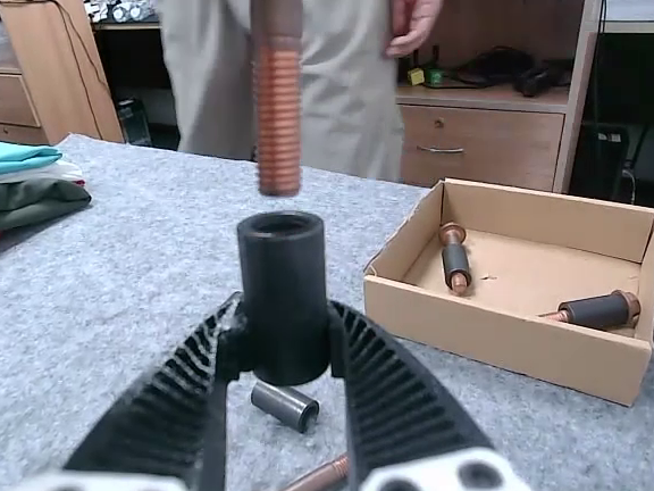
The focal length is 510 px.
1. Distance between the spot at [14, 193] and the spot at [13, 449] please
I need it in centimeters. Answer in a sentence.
They're about 27.0 cm apart.
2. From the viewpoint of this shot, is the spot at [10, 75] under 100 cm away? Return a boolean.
False
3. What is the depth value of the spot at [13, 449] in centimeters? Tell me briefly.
Roughly 26.1 cm from the viewpoint.
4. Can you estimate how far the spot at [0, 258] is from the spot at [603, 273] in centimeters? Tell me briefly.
Roughly 46.9 cm.
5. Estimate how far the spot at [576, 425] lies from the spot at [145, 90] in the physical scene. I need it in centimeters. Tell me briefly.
Straight line: 210.6 cm.
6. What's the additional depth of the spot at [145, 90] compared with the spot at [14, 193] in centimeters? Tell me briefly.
About 159.5 cm further away.
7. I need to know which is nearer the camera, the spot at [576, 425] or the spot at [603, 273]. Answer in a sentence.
It's the spot at [576, 425].
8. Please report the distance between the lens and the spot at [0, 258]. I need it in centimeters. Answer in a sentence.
It's 43.5 cm away.
